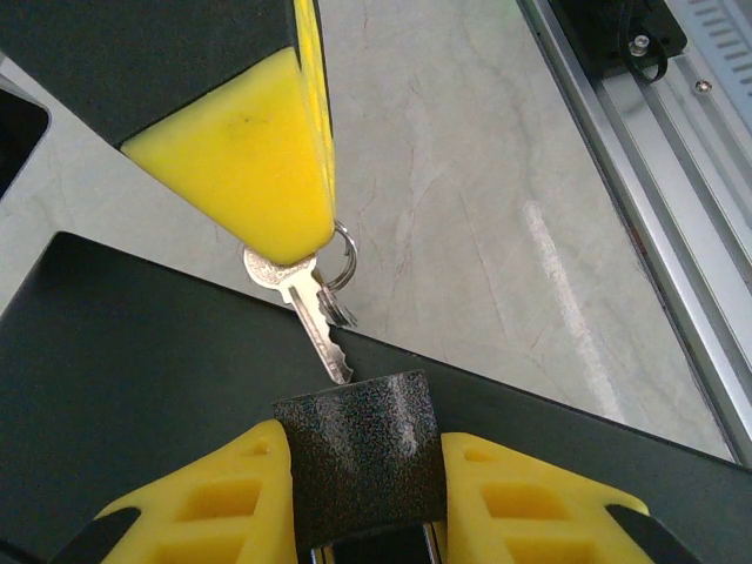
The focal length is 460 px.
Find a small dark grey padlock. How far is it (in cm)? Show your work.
Pixel: (362, 458)
Edge pixels: (346, 387), (377, 530)
Apparent size = √((377 − 346)² + (530 − 387)²) = 146 px
Real size ≈ 2.6 cm
Depth = focal length × real size / apparent size = 460 × 2.6 / 146 = 8.2 cm
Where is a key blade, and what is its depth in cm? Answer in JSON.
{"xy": [311, 320], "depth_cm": 10.3}
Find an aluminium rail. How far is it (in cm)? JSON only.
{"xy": [658, 176], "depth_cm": 29.9}
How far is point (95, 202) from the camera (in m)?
0.34
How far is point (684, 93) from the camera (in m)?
0.32
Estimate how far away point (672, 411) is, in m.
0.25
